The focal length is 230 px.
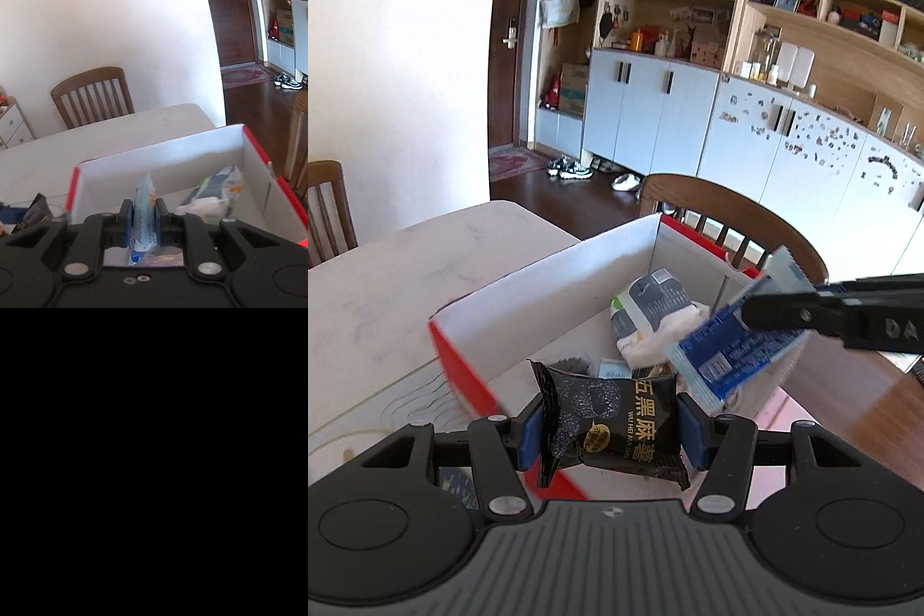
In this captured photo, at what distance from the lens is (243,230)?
0.267 feet

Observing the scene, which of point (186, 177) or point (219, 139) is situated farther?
point (186, 177)

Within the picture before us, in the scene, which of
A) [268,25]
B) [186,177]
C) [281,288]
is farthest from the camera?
[268,25]

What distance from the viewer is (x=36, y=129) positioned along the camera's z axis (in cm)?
137.5

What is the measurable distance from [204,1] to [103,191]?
3.763 feet

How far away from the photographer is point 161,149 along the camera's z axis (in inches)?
13.69

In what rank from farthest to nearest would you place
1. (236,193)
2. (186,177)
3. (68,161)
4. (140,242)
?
(68,161) → (186,177) → (236,193) → (140,242)

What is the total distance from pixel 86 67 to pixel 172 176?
1051 millimetres

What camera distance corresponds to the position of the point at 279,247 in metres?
0.06

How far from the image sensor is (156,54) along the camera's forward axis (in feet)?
3.88

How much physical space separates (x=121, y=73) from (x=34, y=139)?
77.2cm

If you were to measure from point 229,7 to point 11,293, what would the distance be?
313.6 cm

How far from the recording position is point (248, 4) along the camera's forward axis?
2.29 meters

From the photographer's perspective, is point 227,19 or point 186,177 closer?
point 186,177

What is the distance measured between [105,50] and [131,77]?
0.740 feet

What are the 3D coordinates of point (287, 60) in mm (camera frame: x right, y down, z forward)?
(1571, -1077, 2144)

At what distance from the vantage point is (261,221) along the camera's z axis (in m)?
0.31

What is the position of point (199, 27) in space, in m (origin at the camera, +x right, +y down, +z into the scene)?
(0.261, -0.700, 1.098)

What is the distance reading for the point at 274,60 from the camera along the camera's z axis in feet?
8.02

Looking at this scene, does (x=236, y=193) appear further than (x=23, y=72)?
No

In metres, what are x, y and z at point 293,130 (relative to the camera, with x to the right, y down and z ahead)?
(0.447, -0.072, 0.619)

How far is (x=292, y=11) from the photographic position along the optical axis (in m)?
1.64

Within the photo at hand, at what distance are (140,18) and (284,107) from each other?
157.2 cm
